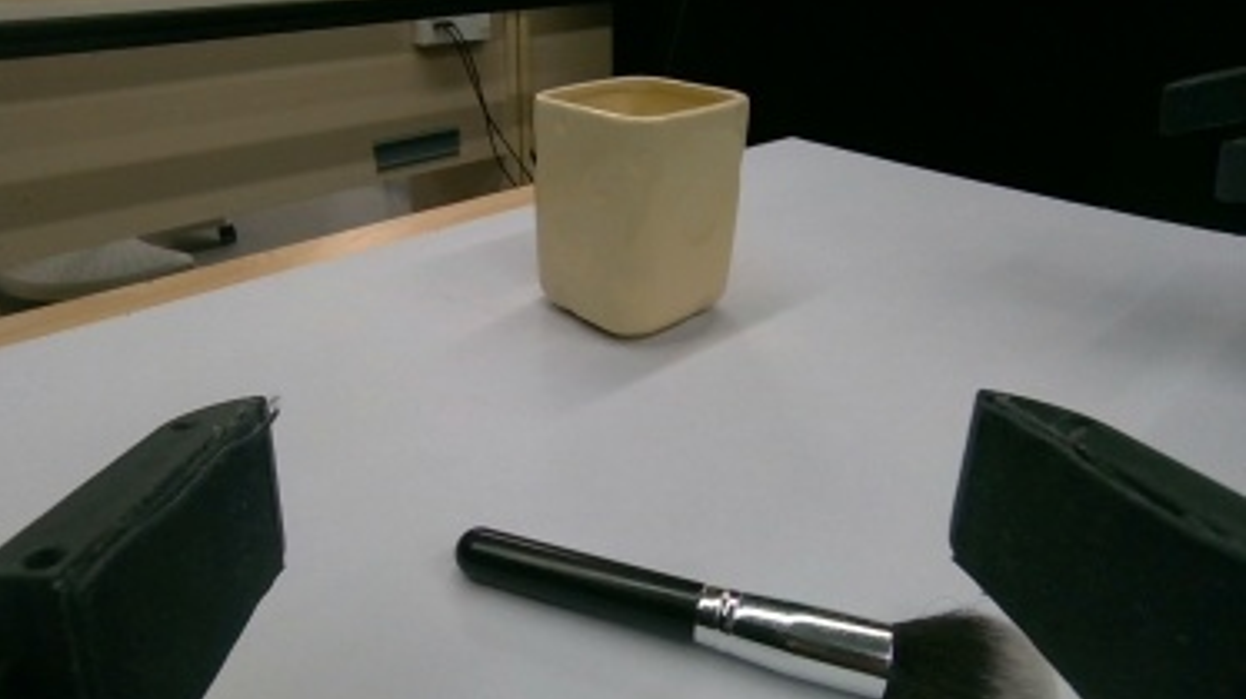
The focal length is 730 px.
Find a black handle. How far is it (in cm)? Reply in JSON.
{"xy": [624, 594], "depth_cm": 21.4}
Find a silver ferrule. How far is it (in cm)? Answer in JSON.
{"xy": [827, 647], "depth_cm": 19.3}
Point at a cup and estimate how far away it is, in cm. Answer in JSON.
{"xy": [641, 138], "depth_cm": 30.7}
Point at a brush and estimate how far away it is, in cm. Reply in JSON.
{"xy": [947, 670], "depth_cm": 18.4}
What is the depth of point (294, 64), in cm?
137.0
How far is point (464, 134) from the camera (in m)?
1.667
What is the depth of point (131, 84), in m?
1.225
